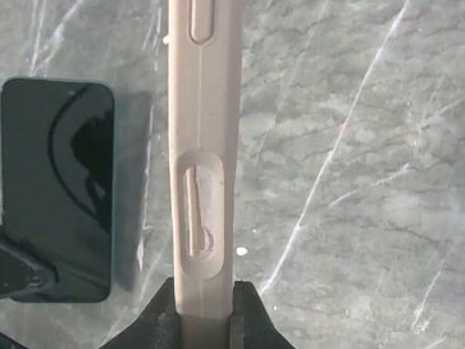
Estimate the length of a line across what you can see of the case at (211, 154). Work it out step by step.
True size ≈ 1.2 cm
Edges: (169, 154), (236, 155)
Size in pixels = √((236 - 169)² + (155 - 154)²) = 67 px
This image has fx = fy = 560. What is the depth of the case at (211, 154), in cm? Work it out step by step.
Distance from the camera = focal length × true size / size in pixels = 560 × 1.2 / 67 = 10.0 cm
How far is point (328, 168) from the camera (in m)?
0.283
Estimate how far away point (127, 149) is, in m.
0.381
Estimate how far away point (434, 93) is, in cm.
24.7
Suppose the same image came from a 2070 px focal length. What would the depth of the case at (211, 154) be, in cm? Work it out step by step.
Distance from the camera = focal length × true size / size in pixels = 2070 × 1.2 / 67 = 37.1 cm
